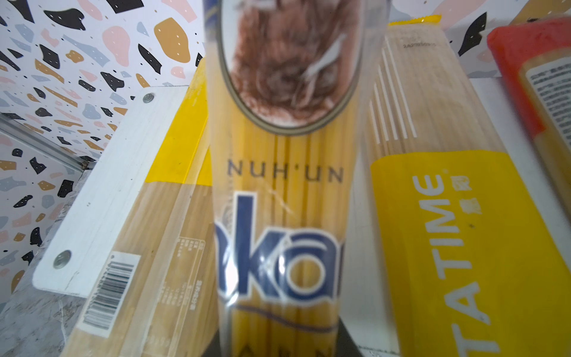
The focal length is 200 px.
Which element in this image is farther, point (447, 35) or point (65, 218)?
point (447, 35)

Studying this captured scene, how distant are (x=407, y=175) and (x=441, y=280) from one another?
5.5cm

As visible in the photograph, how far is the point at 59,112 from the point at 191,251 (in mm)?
650

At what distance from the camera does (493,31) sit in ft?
0.586

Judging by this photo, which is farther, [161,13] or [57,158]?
[57,158]

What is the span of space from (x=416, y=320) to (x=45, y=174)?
37.78 inches

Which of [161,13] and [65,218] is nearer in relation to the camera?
[65,218]

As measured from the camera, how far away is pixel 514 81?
6.19 inches

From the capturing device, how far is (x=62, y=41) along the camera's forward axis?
13.45 inches

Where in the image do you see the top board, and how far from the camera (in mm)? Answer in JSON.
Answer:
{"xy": [117, 185], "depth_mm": 179}

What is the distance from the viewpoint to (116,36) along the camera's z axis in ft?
1.070

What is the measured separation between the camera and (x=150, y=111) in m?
0.217

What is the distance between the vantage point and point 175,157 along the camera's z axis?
15.1 cm

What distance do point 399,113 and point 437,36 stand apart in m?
0.092

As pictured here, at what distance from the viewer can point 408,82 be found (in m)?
0.153

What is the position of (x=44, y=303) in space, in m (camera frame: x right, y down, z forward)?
(-0.584, 0.290, 0.494)

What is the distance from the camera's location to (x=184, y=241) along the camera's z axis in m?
0.121

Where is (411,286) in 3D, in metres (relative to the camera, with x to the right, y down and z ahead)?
(0.067, 0.052, 0.102)
